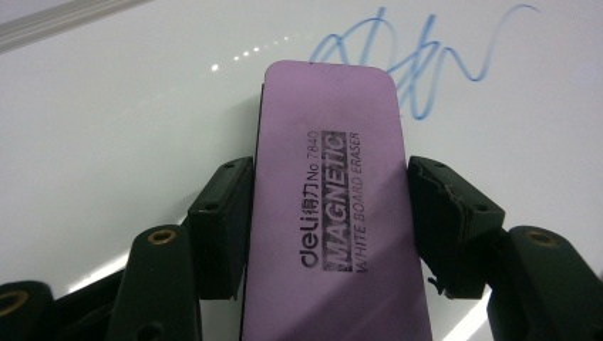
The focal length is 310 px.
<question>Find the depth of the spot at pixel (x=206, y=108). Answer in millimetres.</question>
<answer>Around 140 mm.</answer>
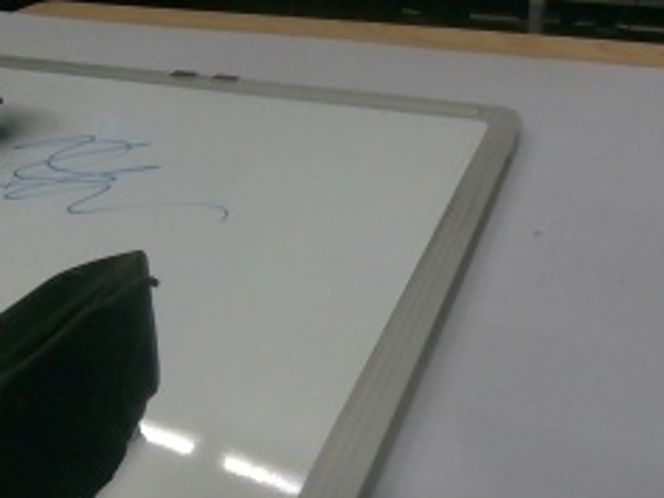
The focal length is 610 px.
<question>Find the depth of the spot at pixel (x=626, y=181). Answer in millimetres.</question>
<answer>Around 293 mm.</answer>
